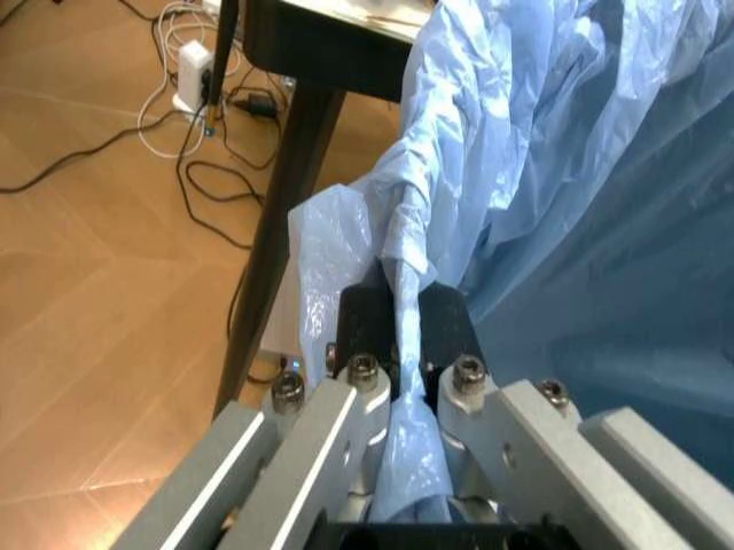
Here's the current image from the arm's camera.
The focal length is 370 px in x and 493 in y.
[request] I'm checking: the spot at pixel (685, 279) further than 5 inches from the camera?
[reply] Yes
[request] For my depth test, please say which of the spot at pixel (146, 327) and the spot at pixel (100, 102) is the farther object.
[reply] The spot at pixel (100, 102)
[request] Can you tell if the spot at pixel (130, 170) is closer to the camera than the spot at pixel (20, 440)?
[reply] No
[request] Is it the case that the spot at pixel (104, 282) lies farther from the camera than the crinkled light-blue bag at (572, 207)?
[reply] Yes
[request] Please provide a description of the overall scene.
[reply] A gripper with metallic grey linkages and black fingertips is holding a twisted portion of thin, light-blue plastic. Behind it stands a piece of furniture with a dark leg on a wood-toned surface, where black and white cables lie in loose coils. More of the blue plastic extends across the right side of the view.
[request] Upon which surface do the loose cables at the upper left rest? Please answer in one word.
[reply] Floor
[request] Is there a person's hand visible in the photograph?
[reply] No, none is visible.
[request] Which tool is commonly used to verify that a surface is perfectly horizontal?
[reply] A spirit level
